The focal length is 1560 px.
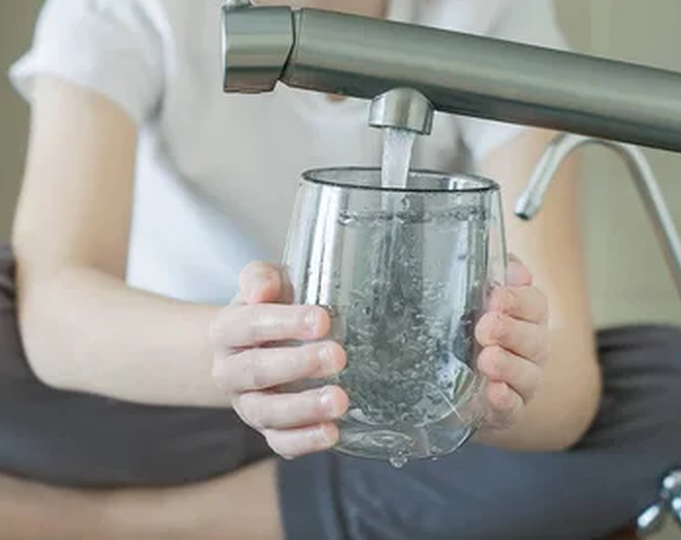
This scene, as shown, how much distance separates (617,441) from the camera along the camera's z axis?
1.13m

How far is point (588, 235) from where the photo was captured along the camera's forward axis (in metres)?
1.74

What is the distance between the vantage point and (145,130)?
4.34ft

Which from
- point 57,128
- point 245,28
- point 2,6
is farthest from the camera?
point 2,6

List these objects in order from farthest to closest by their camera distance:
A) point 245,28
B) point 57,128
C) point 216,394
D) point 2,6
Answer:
point 2,6
point 57,128
point 216,394
point 245,28

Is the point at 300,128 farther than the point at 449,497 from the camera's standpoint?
Yes

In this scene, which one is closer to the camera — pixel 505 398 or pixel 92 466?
pixel 505 398

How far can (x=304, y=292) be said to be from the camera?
66cm

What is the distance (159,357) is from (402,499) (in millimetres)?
208

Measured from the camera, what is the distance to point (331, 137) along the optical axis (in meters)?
1.32

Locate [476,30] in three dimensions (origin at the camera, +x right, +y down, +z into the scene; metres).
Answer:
(0.11, -0.20, 1.30)

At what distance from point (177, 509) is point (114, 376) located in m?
0.13

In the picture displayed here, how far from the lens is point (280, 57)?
64cm

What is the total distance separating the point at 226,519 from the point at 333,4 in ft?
1.46

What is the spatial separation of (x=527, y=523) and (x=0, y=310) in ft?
1.34

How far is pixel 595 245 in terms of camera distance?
68.6 inches

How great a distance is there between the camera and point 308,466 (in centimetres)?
114

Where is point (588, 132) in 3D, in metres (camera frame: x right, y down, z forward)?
(0.11, -0.06, 0.70)

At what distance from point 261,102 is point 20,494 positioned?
402 mm

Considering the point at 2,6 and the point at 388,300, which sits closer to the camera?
the point at 388,300

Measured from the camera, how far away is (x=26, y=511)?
1106 mm

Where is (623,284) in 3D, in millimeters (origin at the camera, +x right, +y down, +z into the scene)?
(313, 16, 1740)

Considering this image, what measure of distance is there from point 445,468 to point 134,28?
44 centimetres
